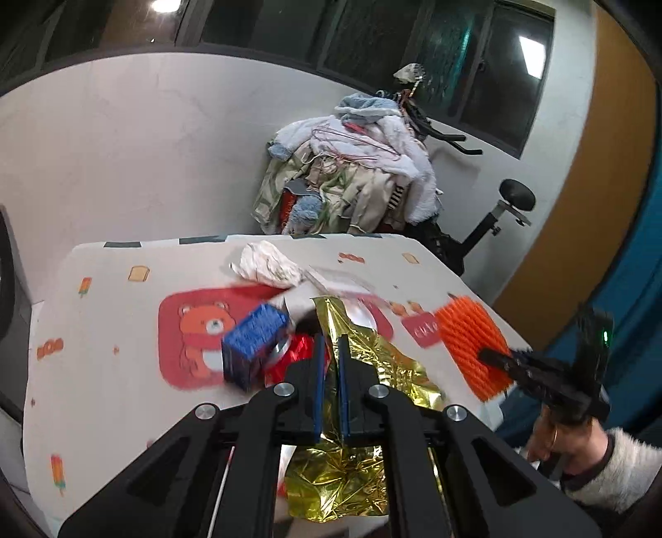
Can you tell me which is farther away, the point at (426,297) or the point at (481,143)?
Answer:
the point at (481,143)
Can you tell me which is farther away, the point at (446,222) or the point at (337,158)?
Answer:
the point at (446,222)
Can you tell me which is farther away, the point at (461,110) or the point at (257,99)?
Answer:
the point at (461,110)
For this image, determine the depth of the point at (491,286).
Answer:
approx. 1.303 m
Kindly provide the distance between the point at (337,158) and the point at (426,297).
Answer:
approx. 0.686 m
